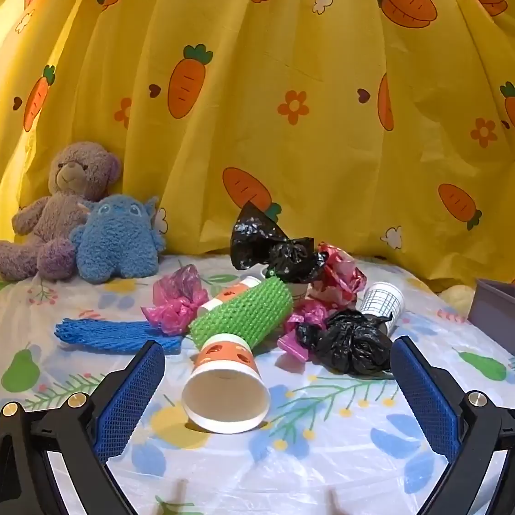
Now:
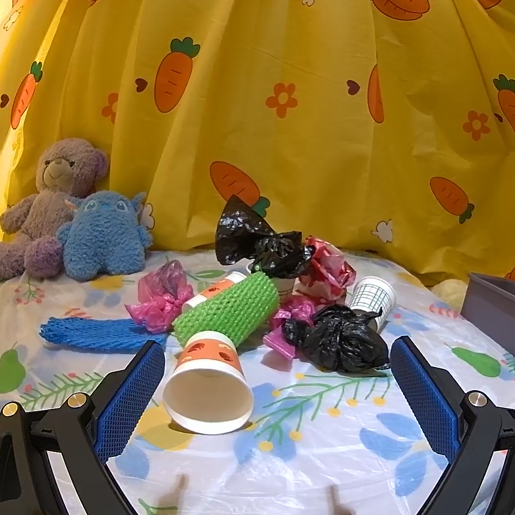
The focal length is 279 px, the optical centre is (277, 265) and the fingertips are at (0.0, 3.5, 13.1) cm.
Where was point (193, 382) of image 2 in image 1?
[211, 383]
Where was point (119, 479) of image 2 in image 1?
[132, 477]
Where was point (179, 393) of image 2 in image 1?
[198, 393]
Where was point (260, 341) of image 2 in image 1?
[274, 344]
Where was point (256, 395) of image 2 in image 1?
[272, 396]
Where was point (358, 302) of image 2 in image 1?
[369, 307]
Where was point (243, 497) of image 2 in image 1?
[258, 494]
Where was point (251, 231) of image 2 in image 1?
[265, 237]
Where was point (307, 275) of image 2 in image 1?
[320, 280]
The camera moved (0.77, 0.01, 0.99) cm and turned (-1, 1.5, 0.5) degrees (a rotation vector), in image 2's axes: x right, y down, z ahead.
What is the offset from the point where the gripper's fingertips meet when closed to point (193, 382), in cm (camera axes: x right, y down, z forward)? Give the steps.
In image 1: (211, 383)
Lens distortion: too large to triangulate
Estimated depth ≈ 18.8 cm
Right of the camera ≈ -6.2 cm
Down from the camera ≈ 8.7 cm
From the fingertips = (right, down, depth) − fingertips = (-6.2, 8.7, 18.8) − (0.0, 3.5, 13.1) = (-6.2, 5.2, 5.7) cm
Between the fingers? no
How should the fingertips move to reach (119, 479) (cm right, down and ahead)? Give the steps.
In image 1: (132, 477)
Lens distortion: too large to triangulate
Estimated depth ≈ 13.6 cm
Right of the camera ≈ -11.8 cm
Down from the camera ≈ 16.0 cm
From the fingertips = (right, down, depth) − fingertips = (-11.8, 16.0, 13.6) − (0.0, 3.5, 13.1) = (-11.8, 12.5, 0.5) cm
Between the fingers? no
